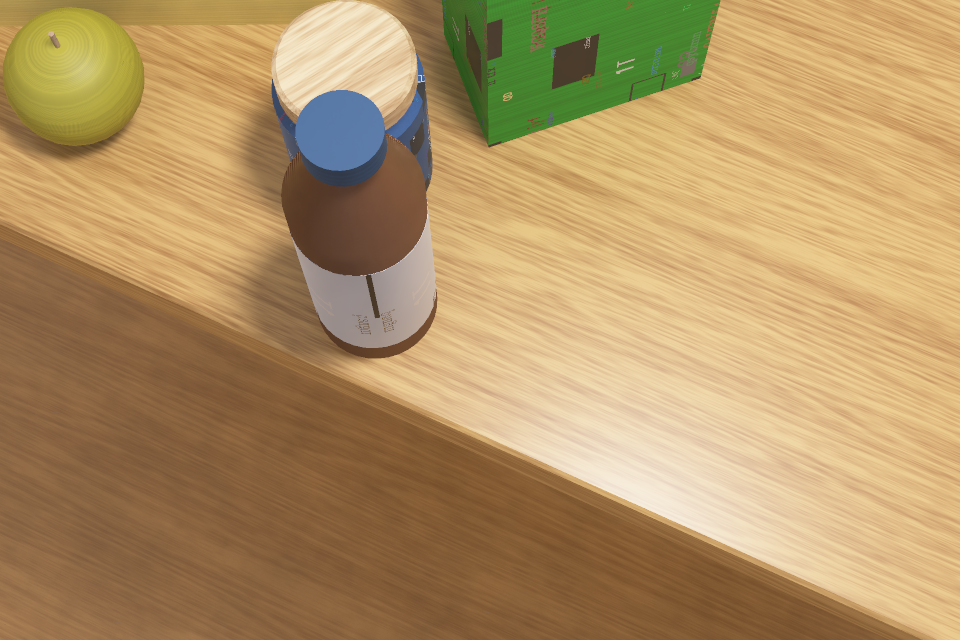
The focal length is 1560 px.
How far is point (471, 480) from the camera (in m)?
1.497
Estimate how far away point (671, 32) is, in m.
0.664
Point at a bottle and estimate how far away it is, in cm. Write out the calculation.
Pixel: (360, 227)
Edges: (294, 244), (426, 203)
Apparent span = sqrt((426 - 294)^2 + (244 - 203)^2) = 138 px
Real span ≈ 5.1 cm
Distance from the camera = focal length * real span / apparent span = 1560 * 5.1 / 138 = 57.7 cm
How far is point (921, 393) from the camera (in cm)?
66.8
